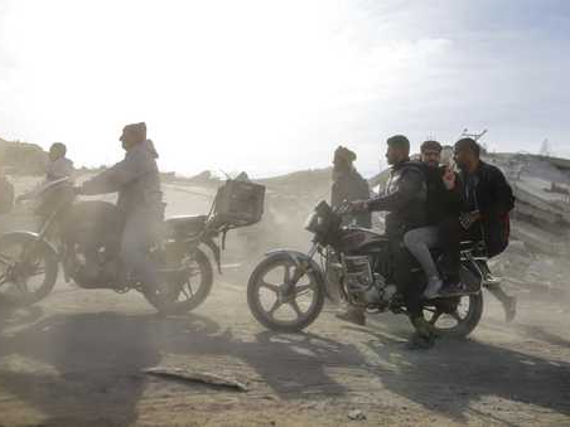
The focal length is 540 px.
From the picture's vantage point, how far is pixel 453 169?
6.00 m

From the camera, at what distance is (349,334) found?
19.9ft

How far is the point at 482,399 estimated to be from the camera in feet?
13.3

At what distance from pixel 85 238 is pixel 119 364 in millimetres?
2156

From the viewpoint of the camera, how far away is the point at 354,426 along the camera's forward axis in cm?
338

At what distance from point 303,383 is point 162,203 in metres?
2.90

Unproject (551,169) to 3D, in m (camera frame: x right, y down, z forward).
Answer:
(10.92, -1.81, 22.22)

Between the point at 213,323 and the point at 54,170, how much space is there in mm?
4067

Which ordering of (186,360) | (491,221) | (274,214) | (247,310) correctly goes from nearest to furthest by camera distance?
(186,360)
(491,221)
(247,310)
(274,214)

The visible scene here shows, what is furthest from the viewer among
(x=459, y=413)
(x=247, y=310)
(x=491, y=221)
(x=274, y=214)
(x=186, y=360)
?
(x=274, y=214)

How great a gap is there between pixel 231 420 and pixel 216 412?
15 cm

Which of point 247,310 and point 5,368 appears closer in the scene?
point 5,368

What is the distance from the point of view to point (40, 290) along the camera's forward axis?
242 inches

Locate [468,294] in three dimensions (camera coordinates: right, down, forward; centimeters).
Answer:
(197, 87, 581)

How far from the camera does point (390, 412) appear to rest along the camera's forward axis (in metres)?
3.68

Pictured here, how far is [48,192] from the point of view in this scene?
6.05 m

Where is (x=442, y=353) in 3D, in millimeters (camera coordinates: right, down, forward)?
(1585, 1413, 5472)

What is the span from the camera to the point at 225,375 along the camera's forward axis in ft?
13.8

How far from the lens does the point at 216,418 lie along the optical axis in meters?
3.31

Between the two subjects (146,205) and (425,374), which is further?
(146,205)

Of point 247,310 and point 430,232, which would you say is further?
point 247,310

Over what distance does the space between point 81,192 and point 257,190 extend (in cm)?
191

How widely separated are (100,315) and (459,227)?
4068 millimetres
